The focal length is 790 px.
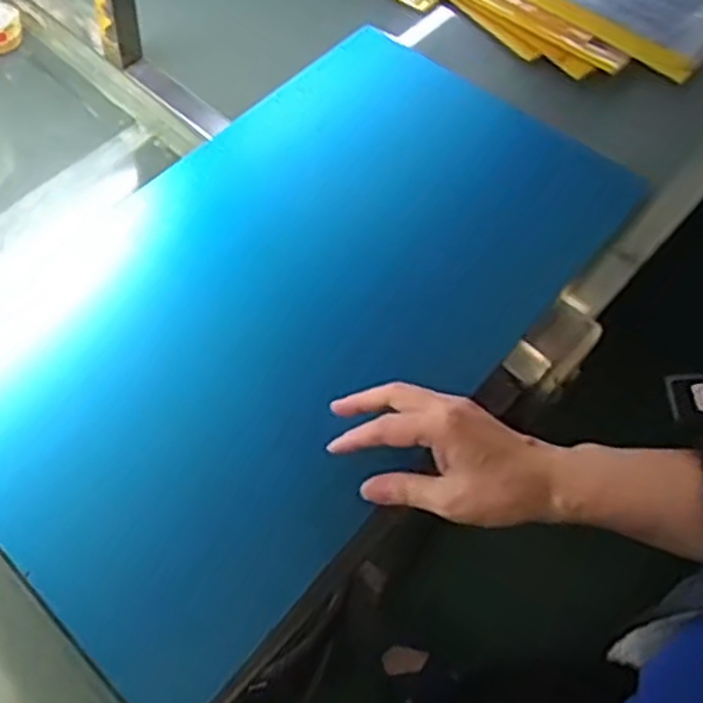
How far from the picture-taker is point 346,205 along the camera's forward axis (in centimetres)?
89.9

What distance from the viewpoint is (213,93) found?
1083 mm

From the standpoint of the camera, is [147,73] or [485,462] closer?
[485,462]

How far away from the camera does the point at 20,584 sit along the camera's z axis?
1.705ft

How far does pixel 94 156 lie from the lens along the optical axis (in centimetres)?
72.0

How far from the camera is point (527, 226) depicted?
89.5 cm

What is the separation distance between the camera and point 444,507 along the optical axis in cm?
50.7

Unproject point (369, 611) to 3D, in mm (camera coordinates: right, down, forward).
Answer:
(20, 392, 1305)

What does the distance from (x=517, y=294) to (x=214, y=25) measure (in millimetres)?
537

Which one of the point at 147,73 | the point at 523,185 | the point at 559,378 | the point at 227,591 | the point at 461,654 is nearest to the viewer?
the point at 559,378

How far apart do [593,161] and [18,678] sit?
0.672 meters

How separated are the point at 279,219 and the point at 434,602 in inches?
27.19

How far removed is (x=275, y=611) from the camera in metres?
1.017

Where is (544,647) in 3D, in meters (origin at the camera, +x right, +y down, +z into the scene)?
(0.272, 0.422, 1.284)

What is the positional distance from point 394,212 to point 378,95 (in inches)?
5.79

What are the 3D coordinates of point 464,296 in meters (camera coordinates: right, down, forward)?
(0.133, -0.070, 0.978)

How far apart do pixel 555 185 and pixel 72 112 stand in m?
0.507

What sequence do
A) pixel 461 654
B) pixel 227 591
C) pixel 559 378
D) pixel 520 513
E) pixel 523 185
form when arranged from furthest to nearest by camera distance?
pixel 461 654 → pixel 227 591 → pixel 523 185 → pixel 559 378 → pixel 520 513

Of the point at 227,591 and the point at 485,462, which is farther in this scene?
the point at 227,591

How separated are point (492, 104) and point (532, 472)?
44.9 cm

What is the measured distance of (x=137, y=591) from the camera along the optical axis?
0.954 m

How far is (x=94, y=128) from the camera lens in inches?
28.80

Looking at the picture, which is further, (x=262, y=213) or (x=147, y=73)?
(x=262, y=213)
